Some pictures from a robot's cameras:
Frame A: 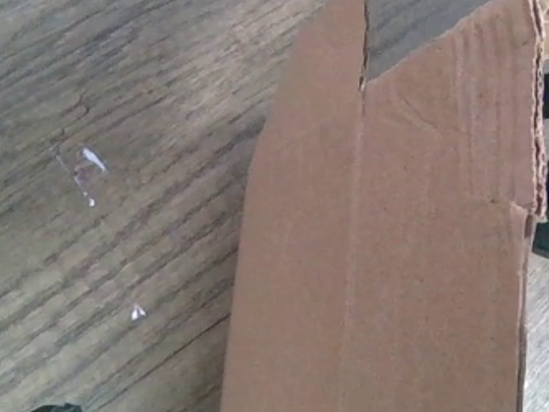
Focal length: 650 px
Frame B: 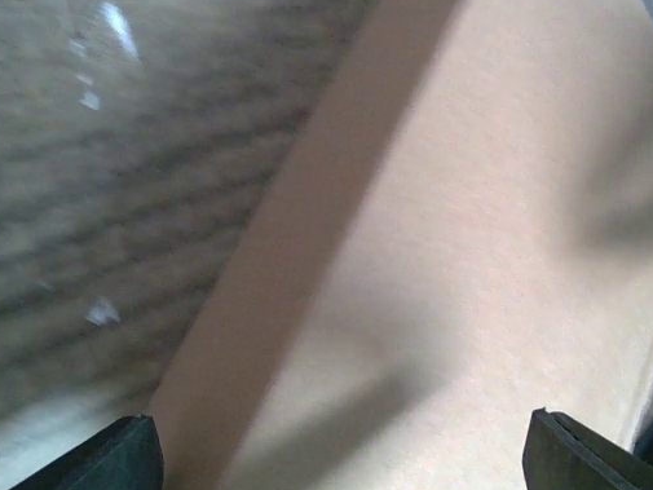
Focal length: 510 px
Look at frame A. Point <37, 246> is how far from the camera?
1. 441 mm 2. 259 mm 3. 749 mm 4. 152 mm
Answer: 2
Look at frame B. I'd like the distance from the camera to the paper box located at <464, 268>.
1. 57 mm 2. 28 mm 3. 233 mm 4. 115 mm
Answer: 4
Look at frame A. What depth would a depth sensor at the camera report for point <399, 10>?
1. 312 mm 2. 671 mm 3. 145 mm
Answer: 1
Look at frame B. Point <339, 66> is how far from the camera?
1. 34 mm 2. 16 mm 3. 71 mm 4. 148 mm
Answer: 4
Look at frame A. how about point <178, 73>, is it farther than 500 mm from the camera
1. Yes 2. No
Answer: 2
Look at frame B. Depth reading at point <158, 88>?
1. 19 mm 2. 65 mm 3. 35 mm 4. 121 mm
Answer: 4
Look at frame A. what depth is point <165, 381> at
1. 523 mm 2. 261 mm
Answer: 2
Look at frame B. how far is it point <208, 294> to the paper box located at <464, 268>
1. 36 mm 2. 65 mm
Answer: 2
